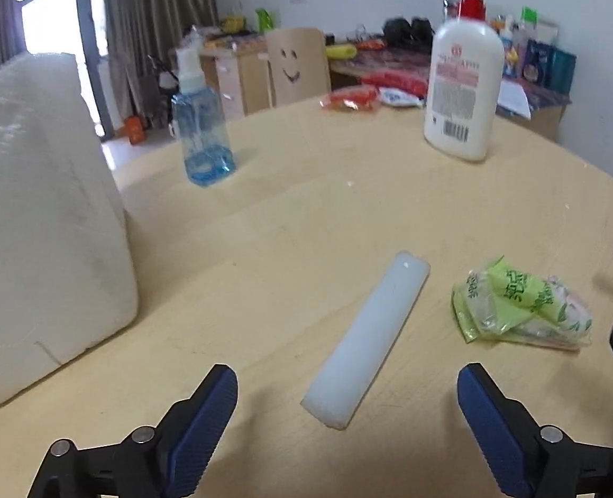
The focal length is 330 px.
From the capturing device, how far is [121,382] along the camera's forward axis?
0.147 m

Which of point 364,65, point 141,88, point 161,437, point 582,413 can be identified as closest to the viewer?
point 161,437

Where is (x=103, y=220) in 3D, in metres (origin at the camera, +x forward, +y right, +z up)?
(0.160, -0.116, 0.019)

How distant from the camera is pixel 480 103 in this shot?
0.810 feet

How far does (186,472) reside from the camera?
0.066 metres

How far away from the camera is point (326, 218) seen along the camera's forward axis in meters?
0.233

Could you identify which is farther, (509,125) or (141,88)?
(141,88)

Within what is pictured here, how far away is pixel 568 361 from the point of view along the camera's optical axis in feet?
0.414

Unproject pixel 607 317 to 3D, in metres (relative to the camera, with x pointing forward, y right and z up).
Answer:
(0.140, 0.194, -0.040)

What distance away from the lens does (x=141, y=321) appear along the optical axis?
17.7 centimetres

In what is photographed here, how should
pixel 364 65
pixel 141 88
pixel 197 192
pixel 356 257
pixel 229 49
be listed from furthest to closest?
pixel 141 88, pixel 229 49, pixel 364 65, pixel 197 192, pixel 356 257

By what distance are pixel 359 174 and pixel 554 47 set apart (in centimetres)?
90.9

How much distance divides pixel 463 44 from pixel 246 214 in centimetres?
24.1

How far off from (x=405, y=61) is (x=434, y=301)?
2.720 feet

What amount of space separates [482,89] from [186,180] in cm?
29.1

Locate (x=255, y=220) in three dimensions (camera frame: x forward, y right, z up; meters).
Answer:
(0.239, -0.038, 0.021)

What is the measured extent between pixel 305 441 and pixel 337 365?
37 millimetres

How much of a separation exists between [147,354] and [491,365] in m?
0.183

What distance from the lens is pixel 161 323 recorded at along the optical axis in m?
0.175

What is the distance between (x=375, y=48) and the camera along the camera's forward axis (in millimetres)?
937

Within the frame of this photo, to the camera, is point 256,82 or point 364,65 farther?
point 256,82

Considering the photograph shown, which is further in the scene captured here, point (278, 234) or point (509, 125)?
point (509, 125)

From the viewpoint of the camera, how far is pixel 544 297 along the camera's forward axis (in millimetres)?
121
